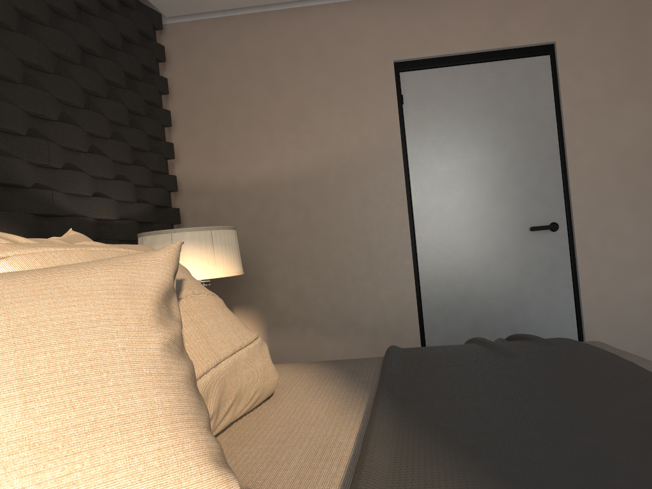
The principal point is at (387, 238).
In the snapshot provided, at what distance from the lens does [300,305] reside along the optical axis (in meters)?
3.53

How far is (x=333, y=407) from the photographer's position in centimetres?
119

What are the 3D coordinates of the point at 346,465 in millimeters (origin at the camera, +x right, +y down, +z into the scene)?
(-65, 352, 870)

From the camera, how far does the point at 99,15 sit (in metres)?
2.75

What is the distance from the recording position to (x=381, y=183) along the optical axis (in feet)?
11.5

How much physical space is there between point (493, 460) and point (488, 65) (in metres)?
3.09

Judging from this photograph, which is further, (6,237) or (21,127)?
(21,127)

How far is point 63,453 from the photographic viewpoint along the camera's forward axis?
1.92 ft

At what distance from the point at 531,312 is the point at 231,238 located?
6.28 ft

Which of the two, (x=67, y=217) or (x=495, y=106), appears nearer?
(x=67, y=217)

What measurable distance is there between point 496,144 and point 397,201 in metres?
0.71

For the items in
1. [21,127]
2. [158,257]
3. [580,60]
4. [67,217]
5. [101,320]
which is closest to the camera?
[101,320]

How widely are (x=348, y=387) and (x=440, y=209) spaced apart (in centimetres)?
229

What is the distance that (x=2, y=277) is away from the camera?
71cm

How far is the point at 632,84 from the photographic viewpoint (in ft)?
11.1

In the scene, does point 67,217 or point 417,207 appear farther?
point 417,207

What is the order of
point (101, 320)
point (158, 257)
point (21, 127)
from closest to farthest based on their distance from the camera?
point (101, 320) → point (158, 257) → point (21, 127)

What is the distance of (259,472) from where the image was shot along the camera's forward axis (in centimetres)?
87

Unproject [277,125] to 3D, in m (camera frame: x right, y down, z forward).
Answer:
(-0.69, -0.72, 3.55)

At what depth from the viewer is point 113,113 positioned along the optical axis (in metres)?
2.77

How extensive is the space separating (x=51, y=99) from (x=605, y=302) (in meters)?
3.07

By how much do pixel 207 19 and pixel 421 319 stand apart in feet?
7.69

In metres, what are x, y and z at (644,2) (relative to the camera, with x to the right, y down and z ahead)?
(1.56, -1.43, 3.39)
